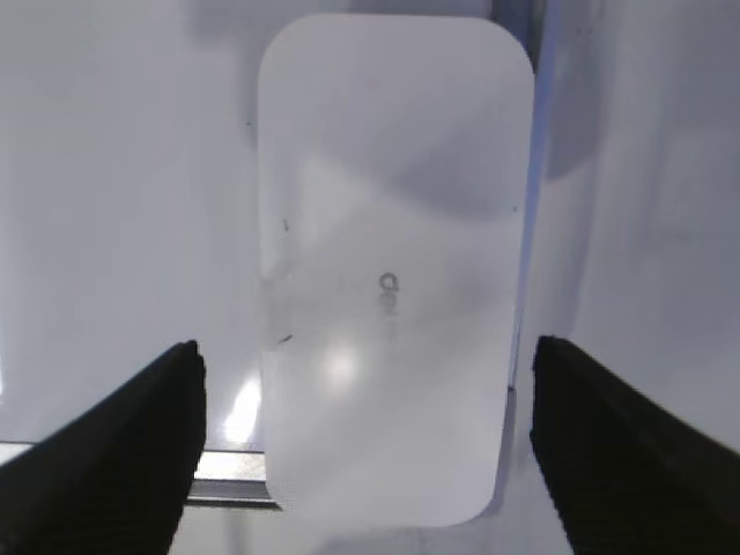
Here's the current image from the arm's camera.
Question: Relative to my fingertips, how far to the side is the flat white rounded-rectangle plastic eraser? Report lengths in centimeters.
Answer: 0.7 cm to the right

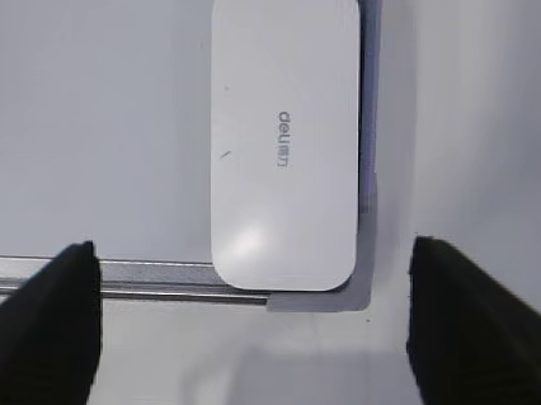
Question: Relative to my fingertips, how far to the side is the eraser near <286, 135>? Report lengths in centimeters.
Answer: 1.6 cm to the right

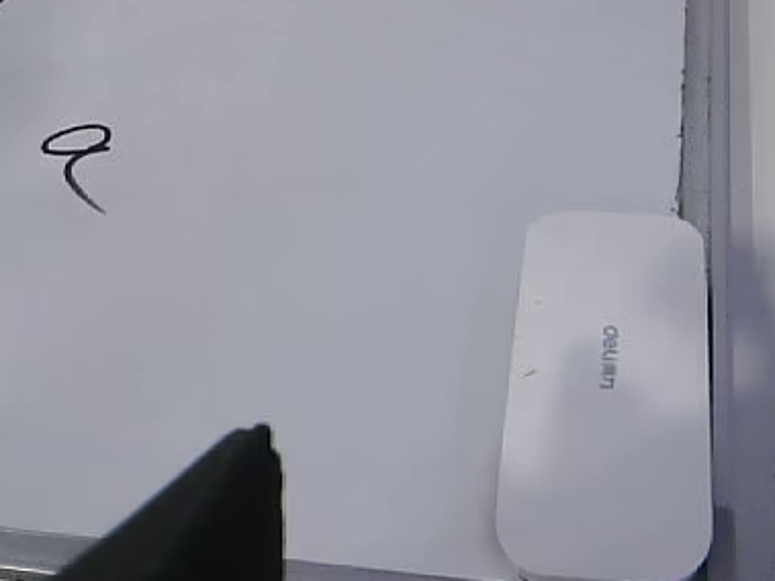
Question: Relative to my fingertips, how far to the side is the white eraser near <612, 401>? Report lengths in centimeters.
Answer: 2.9 cm to the right

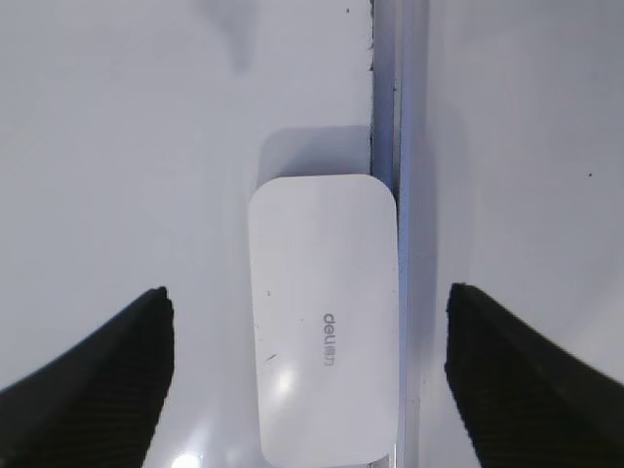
Question: Relative to my fingertips, how far to the side is the eraser? Report lengths in centimeters.
Answer: 0.6 cm to the right

